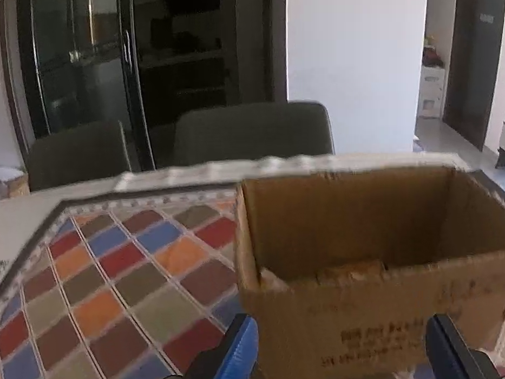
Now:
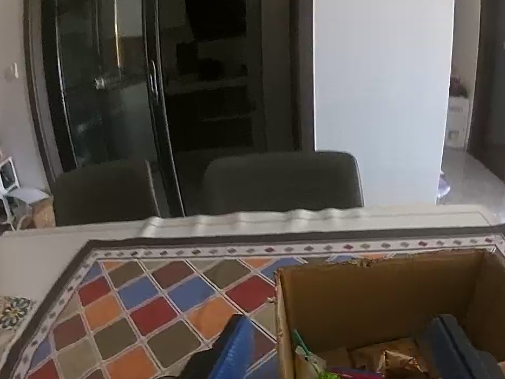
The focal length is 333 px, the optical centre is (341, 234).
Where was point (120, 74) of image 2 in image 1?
[94, 50]
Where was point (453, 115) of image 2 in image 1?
[428, 84]
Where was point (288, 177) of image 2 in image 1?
[258, 127]
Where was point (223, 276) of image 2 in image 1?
[192, 219]
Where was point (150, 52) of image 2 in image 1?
[124, 26]
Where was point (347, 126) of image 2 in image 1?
[320, 89]
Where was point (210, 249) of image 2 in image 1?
[181, 196]
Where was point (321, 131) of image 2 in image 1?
[294, 95]
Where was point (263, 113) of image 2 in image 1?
[236, 81]
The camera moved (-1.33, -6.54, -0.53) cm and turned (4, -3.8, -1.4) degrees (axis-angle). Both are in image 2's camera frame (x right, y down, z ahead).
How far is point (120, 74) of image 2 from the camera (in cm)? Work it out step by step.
In image 1: (94, 50)
Lens distortion: too large to triangulate
Estimated depth ≈ 124.0 cm
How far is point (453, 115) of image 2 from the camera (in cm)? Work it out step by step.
In image 1: (428, 84)
Lens distortion: too large to triangulate
Estimated depth ≈ 335.1 cm
